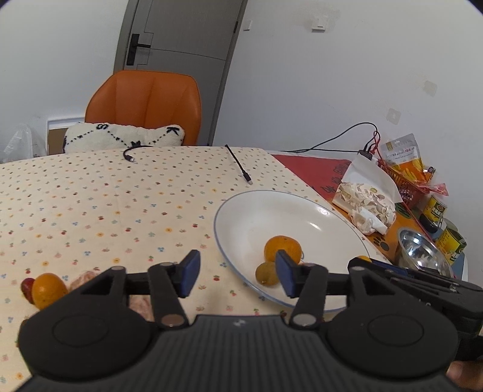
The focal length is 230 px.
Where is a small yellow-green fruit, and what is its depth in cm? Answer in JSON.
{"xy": [266, 273], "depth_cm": 21.9}
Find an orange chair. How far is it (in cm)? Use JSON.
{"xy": [145, 105], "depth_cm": 79.2}
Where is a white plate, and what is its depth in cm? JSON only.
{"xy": [257, 211], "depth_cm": 32.0}
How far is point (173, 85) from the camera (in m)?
0.78
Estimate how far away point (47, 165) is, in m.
0.32
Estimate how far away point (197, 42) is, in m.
1.34
